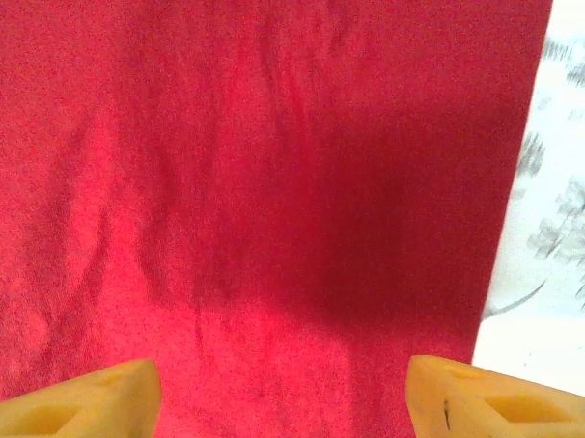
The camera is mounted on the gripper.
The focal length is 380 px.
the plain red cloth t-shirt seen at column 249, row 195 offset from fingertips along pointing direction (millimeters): 87
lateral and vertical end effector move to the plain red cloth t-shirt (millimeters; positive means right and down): (-13, -16)
